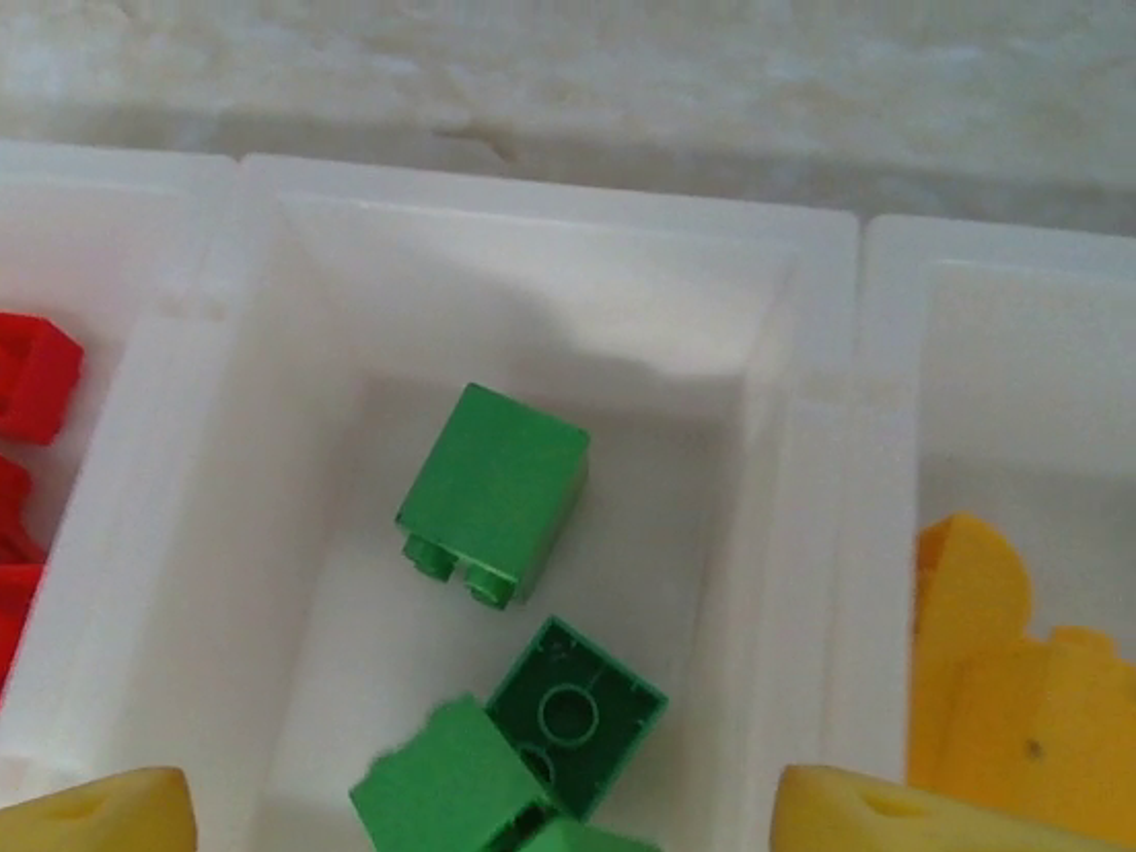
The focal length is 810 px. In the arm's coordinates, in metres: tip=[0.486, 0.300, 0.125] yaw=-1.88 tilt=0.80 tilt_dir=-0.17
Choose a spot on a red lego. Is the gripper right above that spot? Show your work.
Red lego: at (1, 371)
Going straight down, the gripper lands at: (525, 802)
Offset right in the picture ≈ -0.143 m
Offset up in the picture ≈ 0.111 m
Picture right, in the arm's axes = (cos(yaw), sin(yaw)) = (cos(-1.88), sin(-1.88)) = (-0.304, -0.953)
Picture up, in the arm's axes = (-sin(yaw), cos(yaw)) = (0.953, -0.304)
Move = offset right × picture right + offset up × picture up = -0.143 × (-0.304, -0.953) + 0.111 × (0.953, -0.304) = (0.149, 0.103) m
Target = tip + move = (0.486, 0.300) + (0.149, 0.103) = (0.635, 0.403) m
Length of the move = √(0.149² + 0.103²) = 0.181 m
Lined up (within 0.02 m)? 0.181 ≥ 0.02, so no
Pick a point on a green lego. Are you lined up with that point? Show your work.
Green lego: at (490, 499)
Going straight down, the gripper lands at: (525, 802)
Offset right in the picture ≈ -0.008 m
Offset up in the picture ≈ 0.064 m
Picture right, in the arm's axes = (cos(yaw), sin(yaw)) = (cos(-1.88), sin(-1.88)) = (-0.304, -0.953)
Picture up, in the arm's axes = (-sin(yaw), cos(yaw)) = (0.953, -0.304)
Move = offset right × picture right + offset up × picture up = -0.008 × (-0.304, -0.953) + 0.064 × (0.953, -0.304) = (0.063, -0.012) m
Target = tip + move = (0.486, 0.300) + (0.063, -0.012) = (0.549, 0.288) m
Length of the move = √(0.063² + (-0.012)²) = 0.064 m
Lined up (within 0.02 m)? 0.064 ≥ 0.02, so no
